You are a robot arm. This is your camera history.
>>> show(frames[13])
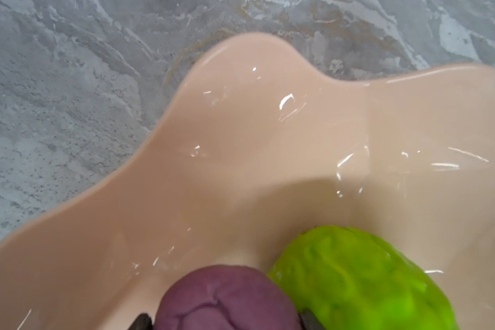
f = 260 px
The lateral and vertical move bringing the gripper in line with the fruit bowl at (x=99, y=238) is four centimetres to the left and three centimetres up.
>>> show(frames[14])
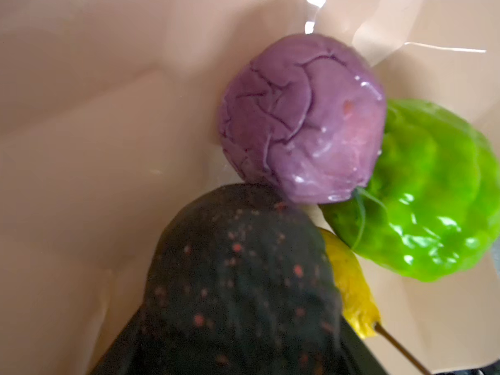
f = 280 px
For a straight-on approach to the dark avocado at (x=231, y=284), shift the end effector zero centimetres to the left and four centimetres up.
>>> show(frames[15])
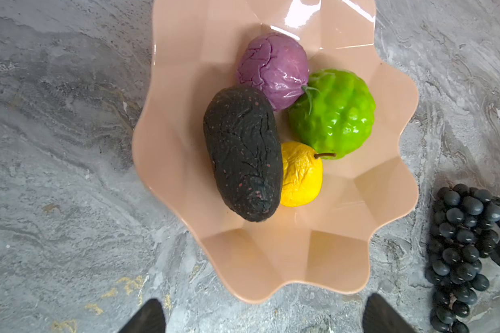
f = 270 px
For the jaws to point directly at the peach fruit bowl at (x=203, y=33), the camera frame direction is up.
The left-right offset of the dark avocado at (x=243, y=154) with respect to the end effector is one centimetre to the left.
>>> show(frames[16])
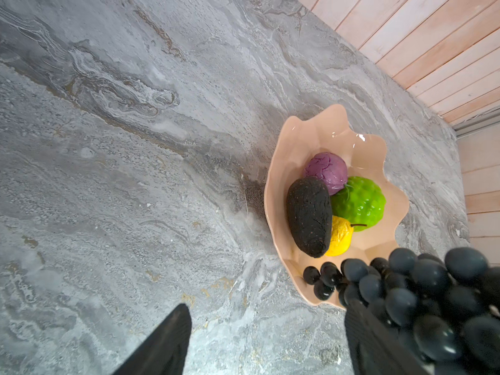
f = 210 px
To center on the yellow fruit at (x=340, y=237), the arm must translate right.
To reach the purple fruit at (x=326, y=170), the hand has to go right.
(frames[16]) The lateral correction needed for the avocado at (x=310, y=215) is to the right.
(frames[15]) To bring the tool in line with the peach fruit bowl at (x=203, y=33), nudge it left.
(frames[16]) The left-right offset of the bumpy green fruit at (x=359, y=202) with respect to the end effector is twelve centimetres to the right.
